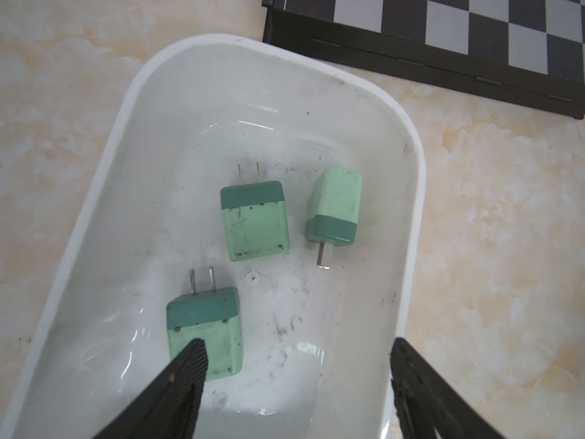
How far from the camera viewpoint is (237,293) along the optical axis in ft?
0.556

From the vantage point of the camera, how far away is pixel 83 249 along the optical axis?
11.4cm

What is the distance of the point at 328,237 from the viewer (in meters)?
0.149

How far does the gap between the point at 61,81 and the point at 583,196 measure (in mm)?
449

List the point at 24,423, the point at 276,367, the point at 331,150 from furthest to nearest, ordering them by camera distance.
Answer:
the point at 331,150 > the point at 276,367 > the point at 24,423

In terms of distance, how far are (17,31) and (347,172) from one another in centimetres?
25.8

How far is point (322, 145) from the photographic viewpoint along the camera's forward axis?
194mm

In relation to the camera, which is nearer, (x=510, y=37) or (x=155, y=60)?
(x=155, y=60)

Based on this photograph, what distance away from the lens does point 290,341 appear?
0.177m

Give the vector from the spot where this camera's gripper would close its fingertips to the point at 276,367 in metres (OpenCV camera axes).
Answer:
(-0.014, 0.048, 0.078)

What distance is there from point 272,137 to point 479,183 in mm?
184

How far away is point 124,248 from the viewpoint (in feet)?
0.472

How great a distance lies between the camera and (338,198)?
0.496 ft

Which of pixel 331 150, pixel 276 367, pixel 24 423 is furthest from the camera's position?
pixel 331 150

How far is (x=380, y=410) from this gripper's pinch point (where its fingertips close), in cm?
5.9

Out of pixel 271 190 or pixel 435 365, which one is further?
pixel 435 365

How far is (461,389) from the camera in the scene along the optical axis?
0.615 ft

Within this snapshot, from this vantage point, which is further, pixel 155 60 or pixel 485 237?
pixel 485 237

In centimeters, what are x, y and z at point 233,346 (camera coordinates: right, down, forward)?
(-3.5, 7.1, 14.9)

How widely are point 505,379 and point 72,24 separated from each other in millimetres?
424

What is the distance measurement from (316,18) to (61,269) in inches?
7.92

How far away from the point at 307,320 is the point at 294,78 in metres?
0.152

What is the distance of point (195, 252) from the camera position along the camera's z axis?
177mm

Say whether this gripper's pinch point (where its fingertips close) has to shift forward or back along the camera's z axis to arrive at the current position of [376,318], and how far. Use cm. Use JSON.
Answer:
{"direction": "forward", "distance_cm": 4.4}

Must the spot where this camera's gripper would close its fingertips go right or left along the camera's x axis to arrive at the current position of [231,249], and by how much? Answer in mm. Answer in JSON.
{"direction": "left", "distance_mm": 41}

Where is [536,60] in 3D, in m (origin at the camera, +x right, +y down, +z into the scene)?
(0.194, -0.119, 0.186)

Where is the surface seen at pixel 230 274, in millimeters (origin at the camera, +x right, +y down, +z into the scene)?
(-44, 36, 178)
